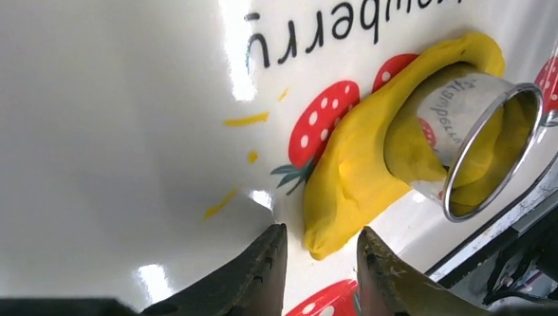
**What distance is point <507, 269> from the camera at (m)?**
around 0.366 m

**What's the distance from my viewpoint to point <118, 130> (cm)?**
around 9.8 cm

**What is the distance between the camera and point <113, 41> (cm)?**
around 8.9 cm

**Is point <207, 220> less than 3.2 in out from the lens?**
no

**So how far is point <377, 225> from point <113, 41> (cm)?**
around 14.3 cm

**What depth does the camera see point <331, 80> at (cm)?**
around 13.0 cm

